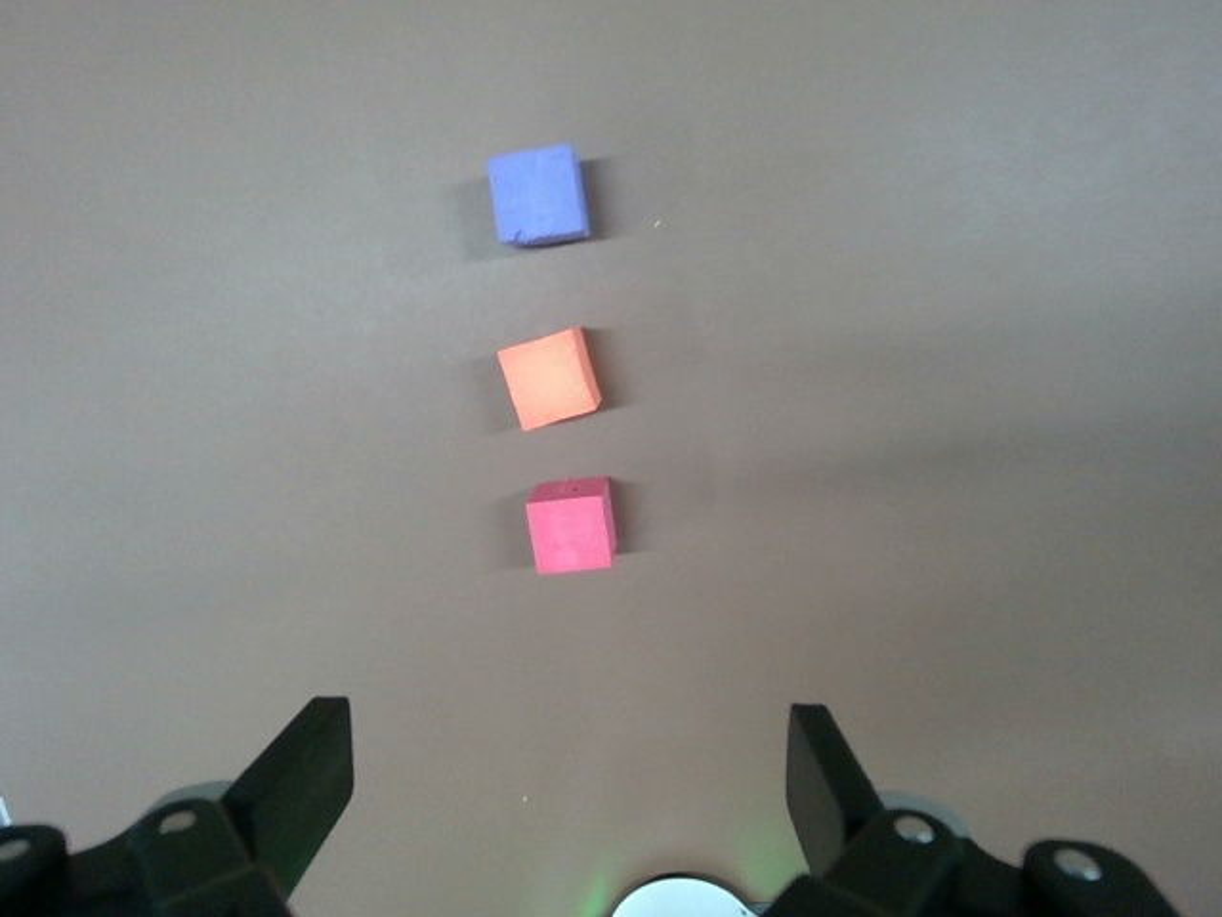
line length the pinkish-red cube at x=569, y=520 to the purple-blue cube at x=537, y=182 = 25 cm
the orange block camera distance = 54 cm
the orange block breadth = 6 cm
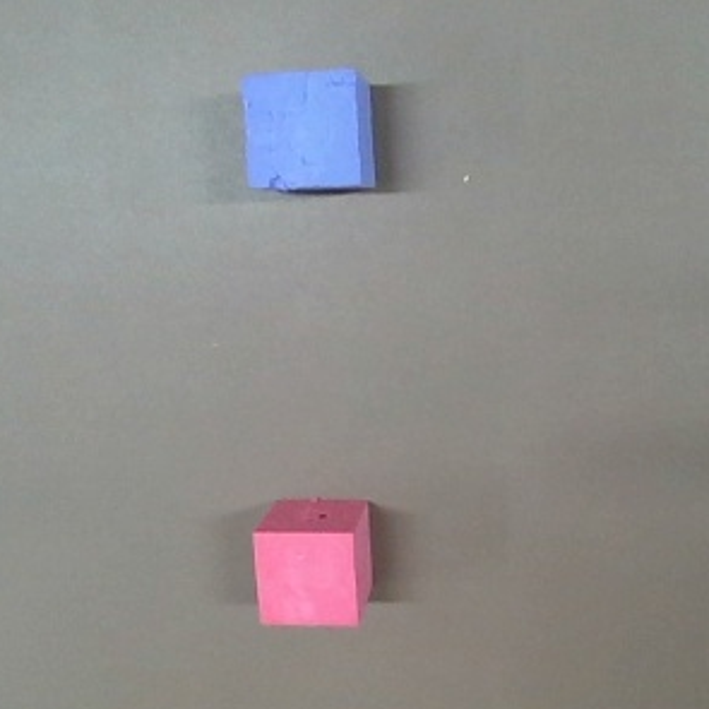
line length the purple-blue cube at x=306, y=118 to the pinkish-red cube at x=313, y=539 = 23 cm
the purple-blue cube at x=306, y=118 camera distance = 48 cm
